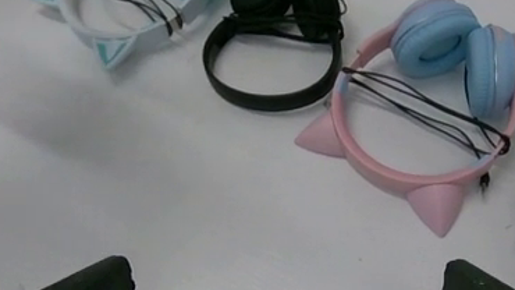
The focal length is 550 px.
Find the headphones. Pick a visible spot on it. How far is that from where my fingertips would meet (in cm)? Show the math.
Where the fingertips would meet: pixel (284, 271), depth ~ 14.9 cm
Headphones: pixel (437, 36), depth ~ 51.8 cm
Forward = object depth - fingertip depth = 51.8 - 14.9 = 36.9 cm
Right of the fingertips ~ 13.1 cm
Down from the fingertips ~ -17.5 cm
Straight-line distance = sqrt(forward**2 + right**2 + down**2) = sqrt(36.9**2 + 13.1**2 + (-17.5)**2) = 42.9 cm
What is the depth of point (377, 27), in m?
0.618
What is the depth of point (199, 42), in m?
0.617
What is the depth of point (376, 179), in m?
0.502
